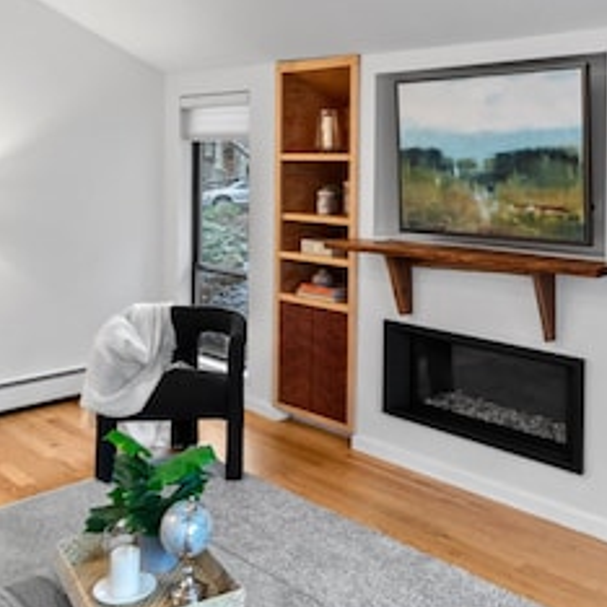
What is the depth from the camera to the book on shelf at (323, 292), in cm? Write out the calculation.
Edge pixels: (294, 290), (346, 296)
Real size parallel to the image plane: about 28.8 cm
Apparent size = sqrt((346 - 294)^2 + (296 - 290)^2) = 52 px
Focal length: about 800 px
Distance from the camera = focal length * real size / apparent size = 800 * 28.8 / 52 = 443.1 cm
